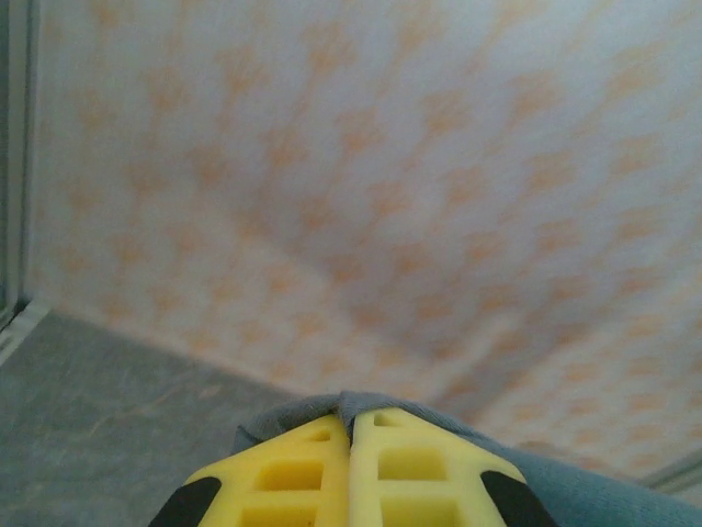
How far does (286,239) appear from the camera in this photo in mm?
581

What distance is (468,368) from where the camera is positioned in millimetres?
704

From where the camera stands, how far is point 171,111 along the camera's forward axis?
48.7 cm

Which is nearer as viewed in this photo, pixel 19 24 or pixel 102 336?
pixel 19 24

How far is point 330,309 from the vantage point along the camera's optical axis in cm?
64.9

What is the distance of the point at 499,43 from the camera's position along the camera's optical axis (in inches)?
16.66

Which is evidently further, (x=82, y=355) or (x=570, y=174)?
(x=82, y=355)

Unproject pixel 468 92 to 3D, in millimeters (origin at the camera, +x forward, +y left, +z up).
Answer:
(453, -130, 181)

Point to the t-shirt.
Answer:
(297, 410)

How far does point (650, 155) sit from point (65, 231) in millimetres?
747

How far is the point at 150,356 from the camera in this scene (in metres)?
0.685

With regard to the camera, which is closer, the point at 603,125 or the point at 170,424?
the point at 603,125

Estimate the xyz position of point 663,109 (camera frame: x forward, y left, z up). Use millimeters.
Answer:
(448, -333, 163)

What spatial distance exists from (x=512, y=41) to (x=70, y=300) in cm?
70.5

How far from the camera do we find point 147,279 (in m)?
0.639

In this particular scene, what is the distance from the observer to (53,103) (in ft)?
1.605

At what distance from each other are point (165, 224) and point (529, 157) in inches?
18.38

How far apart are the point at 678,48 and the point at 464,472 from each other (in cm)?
52.3
